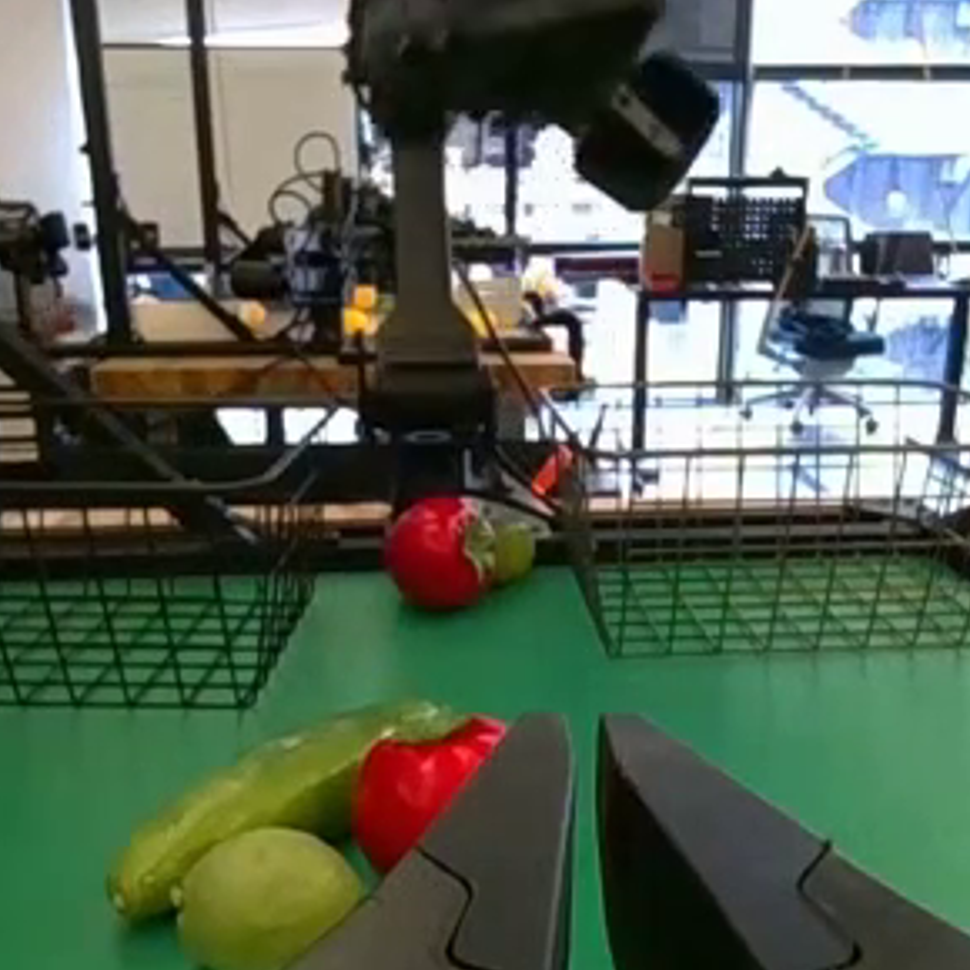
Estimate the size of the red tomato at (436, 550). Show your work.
Actual size ≈ 7.1 cm
Opposite edges: (436, 500), (436, 610)
Apparent size = 610 − 500 = 110 px
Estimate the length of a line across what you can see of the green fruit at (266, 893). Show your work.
Actual size ≈ 5.6 cm
Opposite edges: (192, 958), (326, 843)
Apparent size = √((326 − 192)² + (958 − 843)²) = 177 px
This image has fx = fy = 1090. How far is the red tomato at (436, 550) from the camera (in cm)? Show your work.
Depth = focal length × actual size / apparent size = 1090 × 7.1 / 110 = 70.4 cm
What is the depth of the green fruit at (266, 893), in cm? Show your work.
Depth = focal length × actual size / apparent size = 1090 × 5.6 / 177 = 34.5 cm
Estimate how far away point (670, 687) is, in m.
0.59
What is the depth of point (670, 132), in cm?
46.6
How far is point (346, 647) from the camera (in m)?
0.64
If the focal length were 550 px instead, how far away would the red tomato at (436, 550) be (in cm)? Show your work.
Depth = focal length × actual size / apparent size = 550 × 7.1 / 110 = 35.5 cm
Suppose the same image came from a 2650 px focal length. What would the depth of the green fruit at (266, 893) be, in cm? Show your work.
Depth = focal length × actual size / apparent size = 2650 × 5.6 / 177 = 83.8 cm
